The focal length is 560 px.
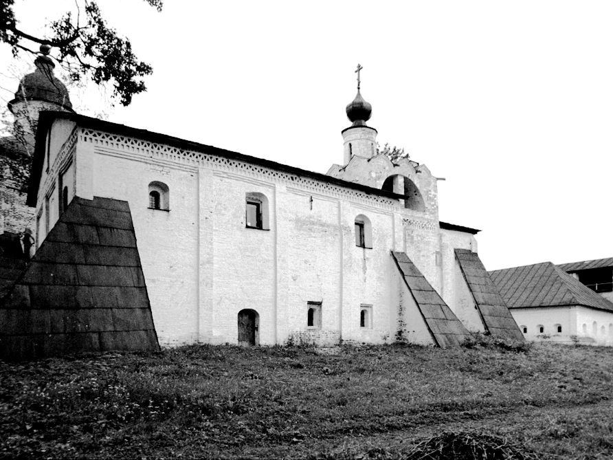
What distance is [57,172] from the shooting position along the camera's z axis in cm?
1456

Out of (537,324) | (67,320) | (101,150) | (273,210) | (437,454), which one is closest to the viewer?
(437,454)

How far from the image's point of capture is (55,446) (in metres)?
6.13

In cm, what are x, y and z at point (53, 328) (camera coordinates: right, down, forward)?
(-439, 170, 983)

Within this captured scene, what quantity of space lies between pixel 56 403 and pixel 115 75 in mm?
5984

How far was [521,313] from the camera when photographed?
27.4 metres

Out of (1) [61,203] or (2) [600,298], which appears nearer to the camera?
(1) [61,203]

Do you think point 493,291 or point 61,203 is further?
point 493,291

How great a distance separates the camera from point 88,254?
11.3 meters

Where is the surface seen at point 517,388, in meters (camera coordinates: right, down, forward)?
(4.15, 3.12, 11.05)

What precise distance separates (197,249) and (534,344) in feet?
44.5

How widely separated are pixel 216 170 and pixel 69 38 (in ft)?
18.0

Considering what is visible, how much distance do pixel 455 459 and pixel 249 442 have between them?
2.45 m

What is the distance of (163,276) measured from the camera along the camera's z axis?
13.2 meters

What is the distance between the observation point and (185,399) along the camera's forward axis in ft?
25.7

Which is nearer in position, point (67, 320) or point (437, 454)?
point (437, 454)

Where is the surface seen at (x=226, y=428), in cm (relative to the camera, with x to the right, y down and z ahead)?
(-101, 251, 715)

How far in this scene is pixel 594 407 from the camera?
10232mm

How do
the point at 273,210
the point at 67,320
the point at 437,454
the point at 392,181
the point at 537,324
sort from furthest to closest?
the point at 537,324 > the point at 392,181 > the point at 273,210 > the point at 67,320 > the point at 437,454

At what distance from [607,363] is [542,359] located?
248cm

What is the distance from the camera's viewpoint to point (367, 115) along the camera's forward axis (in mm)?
22818

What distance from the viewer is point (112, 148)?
13.1m

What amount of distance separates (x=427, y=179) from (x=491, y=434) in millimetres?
15571
